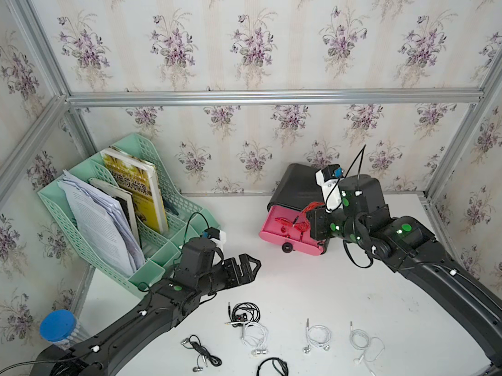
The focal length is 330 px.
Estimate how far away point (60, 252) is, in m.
0.966
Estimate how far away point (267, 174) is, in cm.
120.4
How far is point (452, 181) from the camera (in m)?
1.163
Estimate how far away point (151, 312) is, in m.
0.556
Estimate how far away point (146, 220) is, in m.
1.068
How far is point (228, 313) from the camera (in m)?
0.935
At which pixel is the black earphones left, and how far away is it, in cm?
(193, 341), 87.8 cm
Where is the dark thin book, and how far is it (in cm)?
(123, 197), 93.0 cm
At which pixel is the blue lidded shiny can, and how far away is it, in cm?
(56, 324), 71.6 cm
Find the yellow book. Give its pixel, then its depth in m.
(138, 177), 0.933 m
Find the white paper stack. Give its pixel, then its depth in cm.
(99, 215), 84.8 cm
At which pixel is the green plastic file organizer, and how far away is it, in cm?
(185, 227), 102.7 cm
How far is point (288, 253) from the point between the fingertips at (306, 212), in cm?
18.6
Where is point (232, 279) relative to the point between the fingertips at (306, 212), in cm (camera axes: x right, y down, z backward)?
-16.8, 15.0, 1.9
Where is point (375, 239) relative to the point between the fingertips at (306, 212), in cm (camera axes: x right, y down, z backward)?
7.8, 5.2, 22.9
